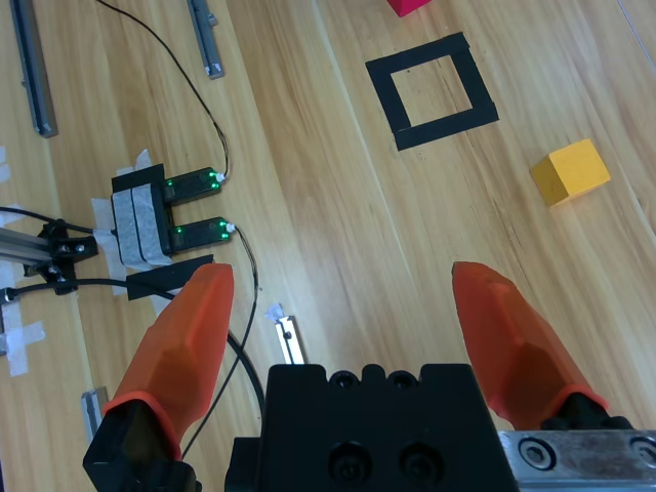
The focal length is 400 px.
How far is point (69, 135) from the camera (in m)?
0.422
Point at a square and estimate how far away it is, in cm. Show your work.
Location: (454, 46)
Opposite edges: (382, 107), (480, 76)
Size in pixels = √((480 − 382)² + (107 − 76)²) = 103 px
Real size ≈ 10.2 cm
Depth = focal length × real size ÷ size in pixels = 400 × 10.2 ÷ 103 = 39.6 cm
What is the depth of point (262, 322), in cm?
37.3
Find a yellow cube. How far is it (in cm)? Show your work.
Location: (572, 169)
Opposite edges: (558, 151), (580, 194)
Size in pixels = √((580 − 558)² + (194 − 151)²) = 48 px
Real size ≈ 4.0 cm
Depth = focal length × real size ÷ size in pixels = 400 × 4.0 ÷ 48 = 33.3 cm
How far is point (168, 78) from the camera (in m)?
0.423
